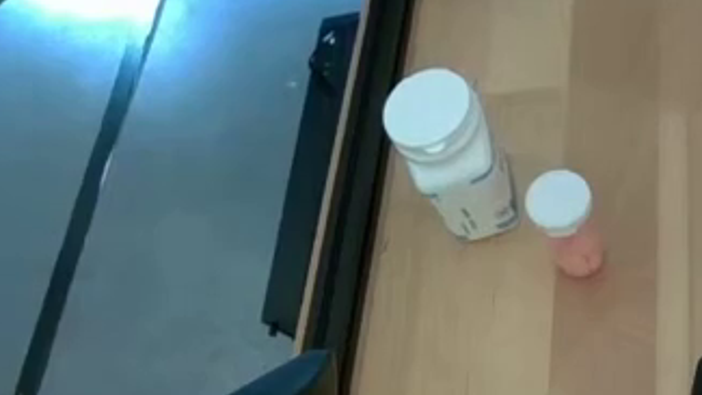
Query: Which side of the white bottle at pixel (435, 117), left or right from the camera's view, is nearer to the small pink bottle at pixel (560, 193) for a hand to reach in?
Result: Right
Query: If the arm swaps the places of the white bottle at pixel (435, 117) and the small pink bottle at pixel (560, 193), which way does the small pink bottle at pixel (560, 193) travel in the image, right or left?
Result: Left
